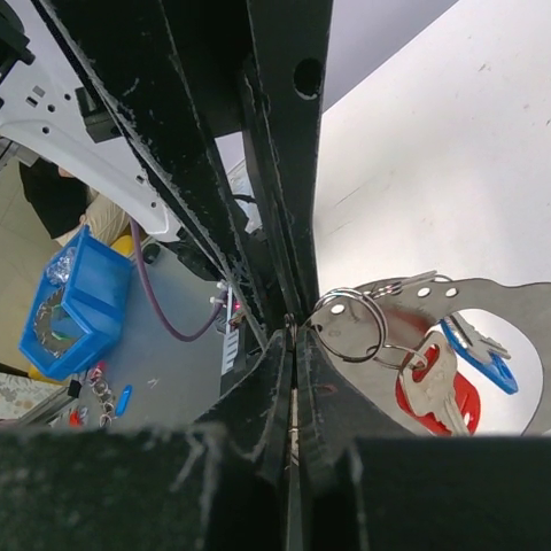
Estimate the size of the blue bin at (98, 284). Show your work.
True span ≈ 25.5 cm
Edges: (55, 378), (102, 244)
Apparent span = √((102 - 55)² + (378 - 244)²) = 142 px
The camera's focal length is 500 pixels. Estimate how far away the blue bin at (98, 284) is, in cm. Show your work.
Distance from the camera = focal length × true span / apparent span = 500 × 25.5 / 142 = 89.8 cm
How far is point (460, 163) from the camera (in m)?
0.479
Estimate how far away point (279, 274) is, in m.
0.142
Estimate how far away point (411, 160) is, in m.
0.534
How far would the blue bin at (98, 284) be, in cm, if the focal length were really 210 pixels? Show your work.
Distance from the camera = focal length × true span / apparent span = 210 × 25.5 / 142 = 37.7 cm
